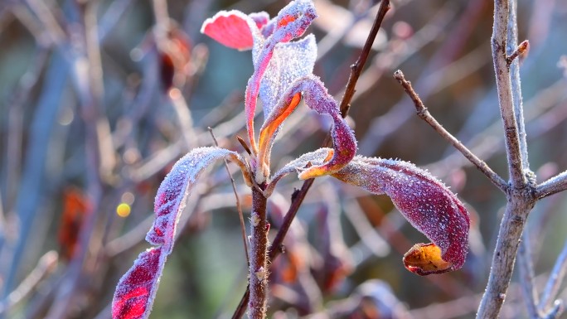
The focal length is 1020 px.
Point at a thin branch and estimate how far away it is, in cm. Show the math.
Location: (237, 202)
Edges: (210, 128), (249, 263)
Size in pixels = √((249 − 210)² + (263 − 128)²) = 141 px
Real size ≈ 3.5 cm
Distance from the camera = focal length × real size ÷ size in pixels = 1020 × 3.5 ÷ 141 = 25.3 cm
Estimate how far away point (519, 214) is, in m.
0.215
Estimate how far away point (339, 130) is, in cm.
19.6
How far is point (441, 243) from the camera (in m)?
0.202
